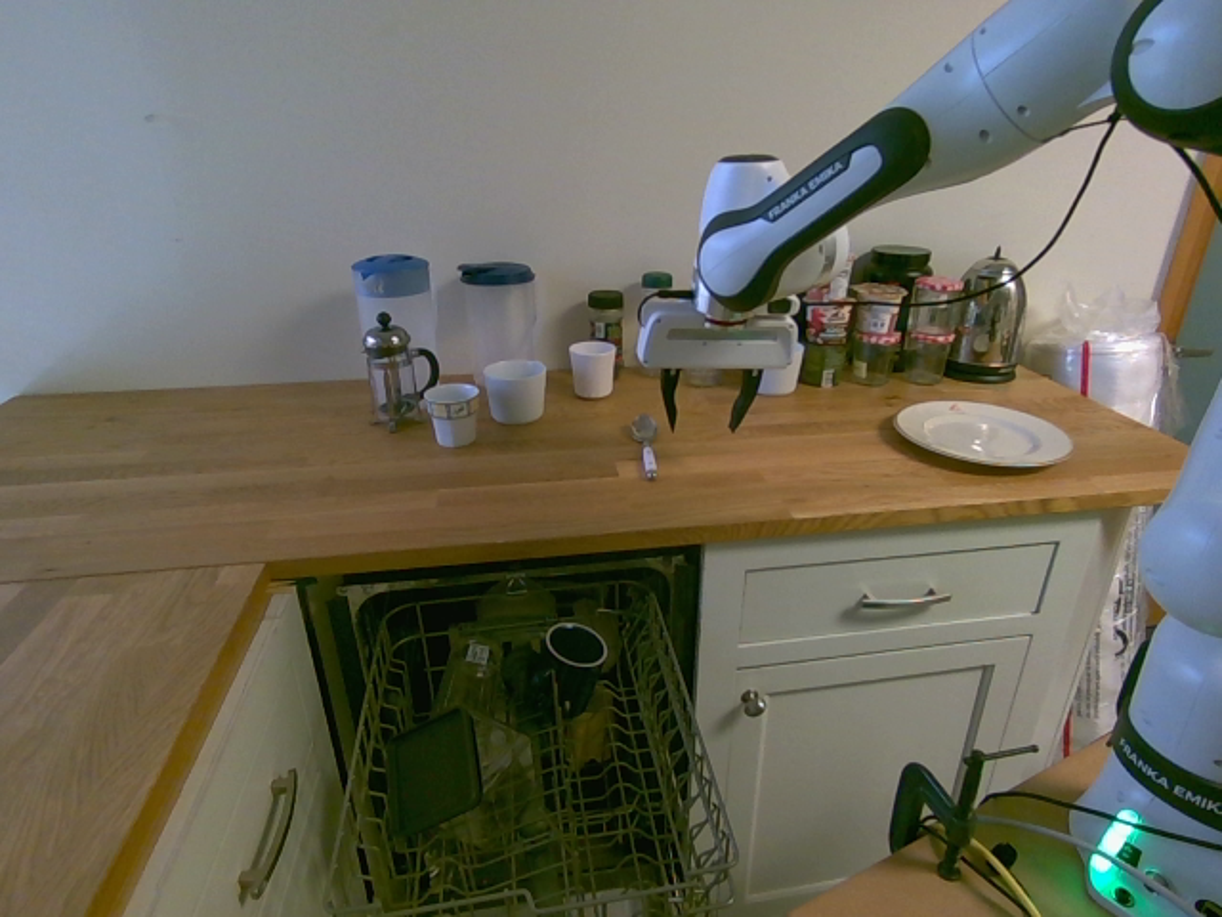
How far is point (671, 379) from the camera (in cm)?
98.0
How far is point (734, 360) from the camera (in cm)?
96.6
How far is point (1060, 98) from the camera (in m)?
0.57
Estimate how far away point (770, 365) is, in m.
0.98
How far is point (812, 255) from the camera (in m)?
0.78
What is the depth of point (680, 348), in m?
0.95
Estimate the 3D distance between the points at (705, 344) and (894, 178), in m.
0.35
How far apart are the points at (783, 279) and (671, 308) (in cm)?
19.3
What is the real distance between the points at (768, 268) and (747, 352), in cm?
23.5
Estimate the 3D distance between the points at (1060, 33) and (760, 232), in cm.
26.8
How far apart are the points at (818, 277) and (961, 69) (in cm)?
24.2
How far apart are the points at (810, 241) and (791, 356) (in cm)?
28.1
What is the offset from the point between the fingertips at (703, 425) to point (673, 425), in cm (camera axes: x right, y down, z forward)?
-4.3, 0.1, -1.8
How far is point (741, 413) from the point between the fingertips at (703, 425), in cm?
5.4
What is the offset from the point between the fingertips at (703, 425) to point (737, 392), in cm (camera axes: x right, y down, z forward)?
4.3, -4.2, -2.3
